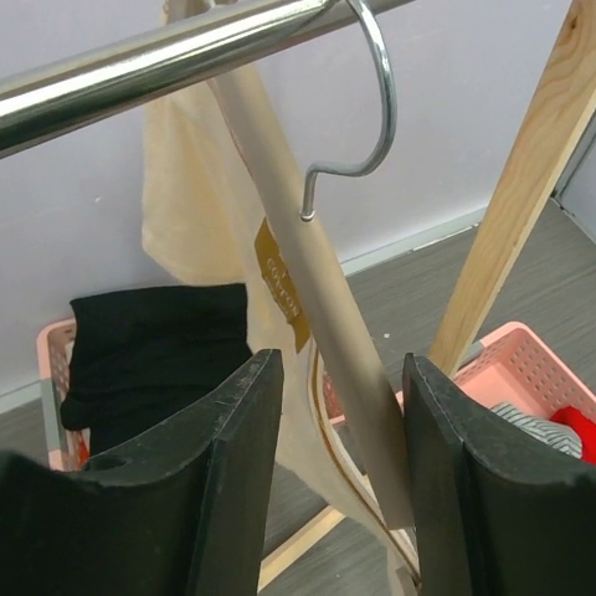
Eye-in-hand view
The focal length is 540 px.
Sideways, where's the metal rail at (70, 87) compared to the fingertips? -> Best guess: 1.6 in left.
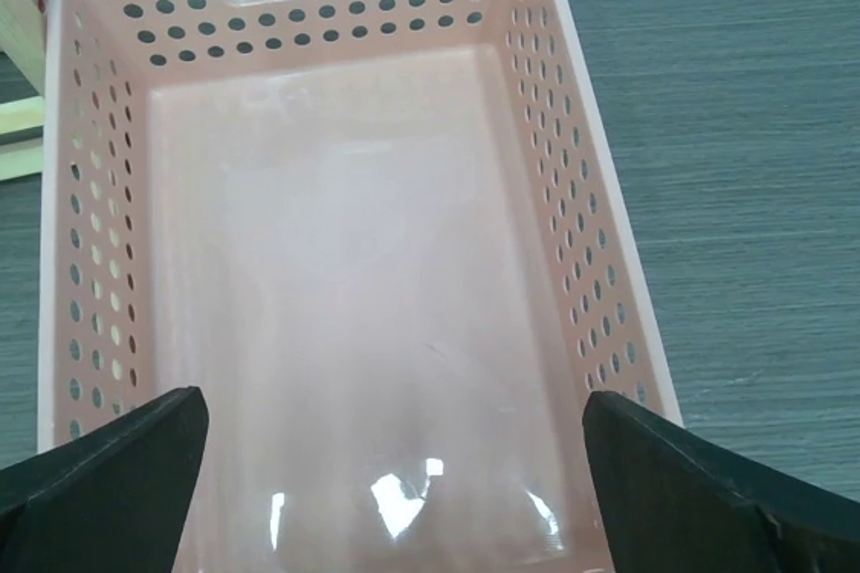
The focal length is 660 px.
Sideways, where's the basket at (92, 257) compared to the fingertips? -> Best guess: 4.9 in left.
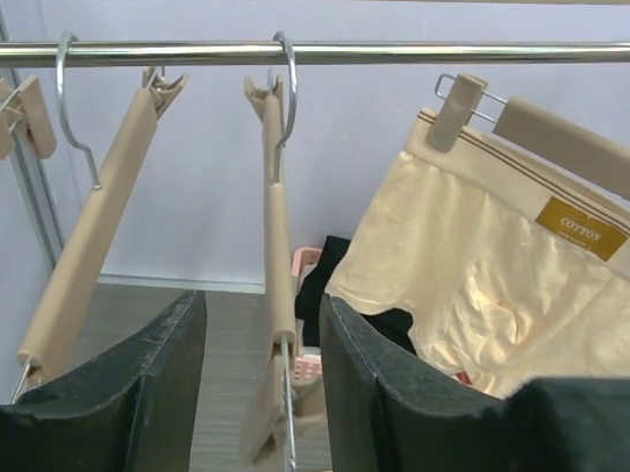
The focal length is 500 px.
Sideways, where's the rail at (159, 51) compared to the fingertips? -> Best guess: 1.7 in left.
